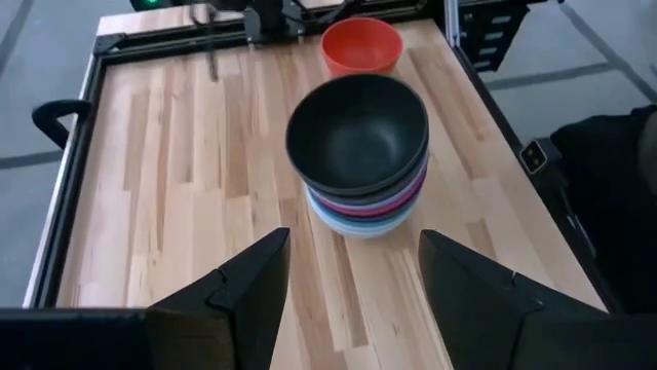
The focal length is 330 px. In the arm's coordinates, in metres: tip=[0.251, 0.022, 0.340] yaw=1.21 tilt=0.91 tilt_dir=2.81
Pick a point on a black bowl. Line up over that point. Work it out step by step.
Black bowl: at (358, 135)
Where the gripper would land: (351, 357)
Error right in the picture ≈ 0.014 m
Error up in the picture ≈ 0.224 m
Picture right, in the arm's axes = (cos(yaw), sin(yaw)) = (cos(1.21), sin(1.21)) = (0.353, 0.936)
Picture up, in the arm's axes = (-sin(yaw), cos(yaw)) = (-0.936, 0.353)
Move = error right × picture right + error up × picture up = 0.014 × (0.353, 0.936) + 0.224 × (-0.936, 0.353) = (-0.205, 0.092) m
Target = tip + move = (0.251, 0.022) + (-0.205, 0.092) = (0.046, 0.114) m
Distance to move = √((-0.205)² + 0.092²) = 0.225 m
Lined up already (within 0.02 m)? 0.225 ≥ 0.02, so no
